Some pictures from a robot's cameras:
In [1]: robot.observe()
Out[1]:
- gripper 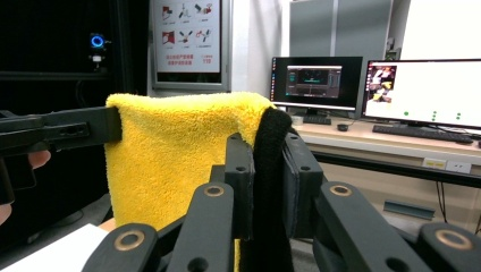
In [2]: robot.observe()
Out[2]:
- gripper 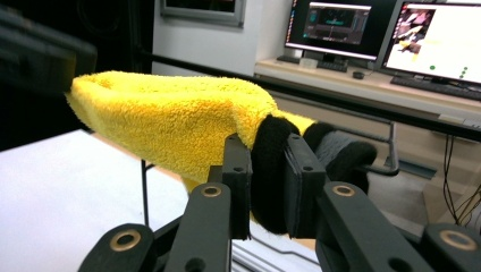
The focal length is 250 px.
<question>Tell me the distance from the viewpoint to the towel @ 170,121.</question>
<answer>12.1cm</answer>
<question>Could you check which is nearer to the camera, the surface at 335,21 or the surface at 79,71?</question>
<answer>the surface at 79,71</answer>
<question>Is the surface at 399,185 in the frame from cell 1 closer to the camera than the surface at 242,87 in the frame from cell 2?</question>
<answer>no</answer>
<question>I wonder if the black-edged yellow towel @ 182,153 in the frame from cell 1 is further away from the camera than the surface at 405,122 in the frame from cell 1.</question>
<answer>no</answer>
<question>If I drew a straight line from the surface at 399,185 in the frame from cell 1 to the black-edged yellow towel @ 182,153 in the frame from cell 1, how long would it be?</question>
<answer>140.2cm</answer>
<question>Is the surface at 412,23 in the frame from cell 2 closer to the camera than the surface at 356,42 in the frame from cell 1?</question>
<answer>yes</answer>
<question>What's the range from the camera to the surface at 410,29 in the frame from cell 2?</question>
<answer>131.8cm</answer>
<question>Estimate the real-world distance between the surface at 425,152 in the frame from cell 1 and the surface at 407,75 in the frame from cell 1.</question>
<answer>49.9cm</answer>
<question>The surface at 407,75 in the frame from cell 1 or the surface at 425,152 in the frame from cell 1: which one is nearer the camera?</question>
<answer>the surface at 425,152 in the frame from cell 1</answer>
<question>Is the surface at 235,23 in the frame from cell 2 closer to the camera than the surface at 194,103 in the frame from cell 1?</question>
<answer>no</answer>
